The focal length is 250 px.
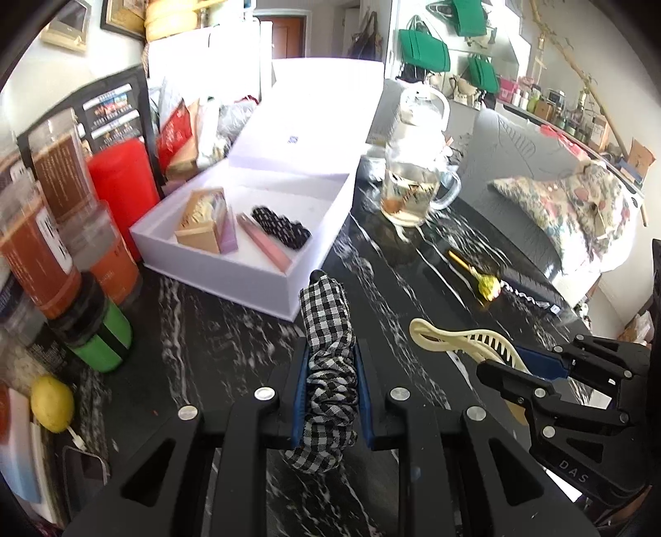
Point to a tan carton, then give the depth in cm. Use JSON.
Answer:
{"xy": [203, 223], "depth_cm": 24.6}

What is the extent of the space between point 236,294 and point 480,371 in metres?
0.221

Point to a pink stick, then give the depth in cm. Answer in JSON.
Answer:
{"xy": [264, 242], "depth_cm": 29.2}

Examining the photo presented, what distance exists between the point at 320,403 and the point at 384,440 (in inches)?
1.35

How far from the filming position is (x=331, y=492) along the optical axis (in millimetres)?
135

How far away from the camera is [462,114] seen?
5.559ft

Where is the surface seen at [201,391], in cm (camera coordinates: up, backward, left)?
(-9.5, -18.1, 10.8)

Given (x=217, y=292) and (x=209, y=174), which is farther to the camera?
(x=209, y=174)

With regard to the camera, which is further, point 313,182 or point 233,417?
point 313,182

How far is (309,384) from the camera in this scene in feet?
0.316

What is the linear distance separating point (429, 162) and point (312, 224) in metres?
0.175

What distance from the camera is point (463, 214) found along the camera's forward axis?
402mm

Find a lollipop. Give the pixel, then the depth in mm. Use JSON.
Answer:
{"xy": [483, 283], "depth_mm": 260}

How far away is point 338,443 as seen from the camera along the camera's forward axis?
0.090 meters

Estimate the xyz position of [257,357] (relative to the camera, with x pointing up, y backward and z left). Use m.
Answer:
(-0.068, -0.209, 0.063)

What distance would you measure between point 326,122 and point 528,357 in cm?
41.8

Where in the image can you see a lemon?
[51, 403]

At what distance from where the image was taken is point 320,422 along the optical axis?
0.089m

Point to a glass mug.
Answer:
[413,181]

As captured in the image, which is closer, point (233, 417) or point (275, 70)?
point (233, 417)

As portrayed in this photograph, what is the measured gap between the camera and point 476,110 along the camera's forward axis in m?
1.574

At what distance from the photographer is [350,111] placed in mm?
365

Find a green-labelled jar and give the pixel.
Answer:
(98, 335)
